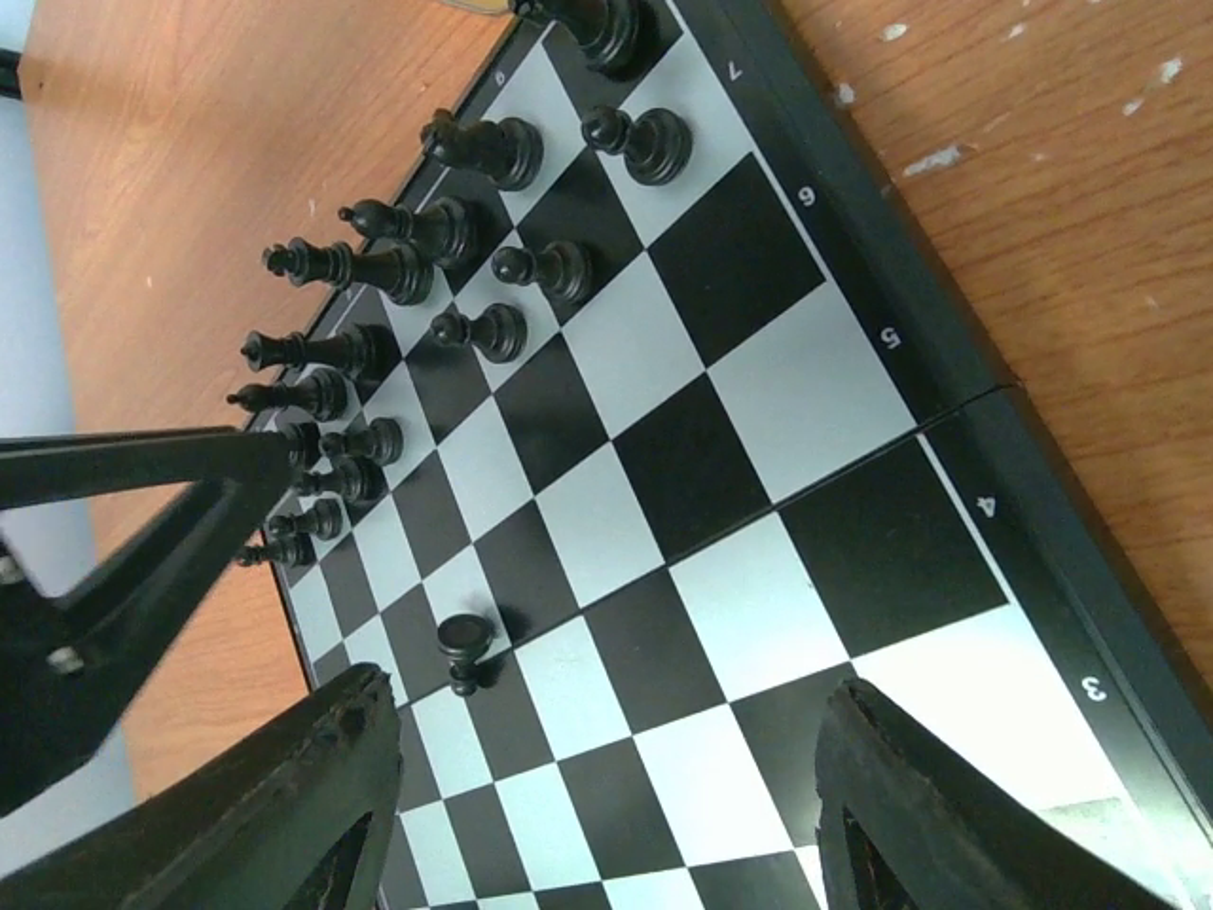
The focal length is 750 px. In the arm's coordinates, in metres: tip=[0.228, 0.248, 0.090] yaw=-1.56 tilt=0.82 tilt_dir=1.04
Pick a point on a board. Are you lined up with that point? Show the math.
Board: at (755, 478)
Going straight down, the gripper lands at: (842, 597)
Gap right in the image ≈ -0.019 m
Gap up in the image ≈ 0.021 m
Image right, in the arm's axes = (cos(yaw), sin(yaw)) = (cos(-1.56), sin(-1.56)) = (0.011, -1.000)
Image up, in the arm's axes = (-sin(yaw), cos(yaw)) = (1.000, 0.011)
Move = gap right × image right + gap up × image up = -0.019 × (0.011, -1.000) + 0.021 × (1.000, 0.011) = (0.021, 0.019) m
Target = tip + move = (0.228, 0.248) + (0.021, 0.019) = (0.249, 0.267) m
Length of the move = √(0.021² + 0.019²) = 0.028 m
Lined up (within 0.02 m)? 0.028 ≥ 0.02, so no
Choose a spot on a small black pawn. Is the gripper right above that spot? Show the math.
Small black pawn: at (654, 143)
Going straight down, the gripper lands at: (842, 597)
Gap right in the image ≈ -0.037 m
Gap up in the image ≈ 0.090 m
Image right, in the arm's axes = (cos(yaw), sin(yaw)) = (cos(-1.56), sin(-1.56)) = (0.011, -1.000)
Image up, in the arm's axes = (-sin(yaw), cos(yaw)) = (1.000, 0.011)
Move = gap right × image right + gap up × image up = -0.037 × (0.011, -1.000) + 0.090 × (1.000, 0.011) = (0.090, 0.038) m
Target = tip + move = (0.228, 0.248) + (0.090, 0.038) = (0.318, 0.286) m
Length of the move = √(0.090² + 0.038²) = 0.098 m
Lined up (within 0.02 m)? 0.098 ≥ 0.02, so no
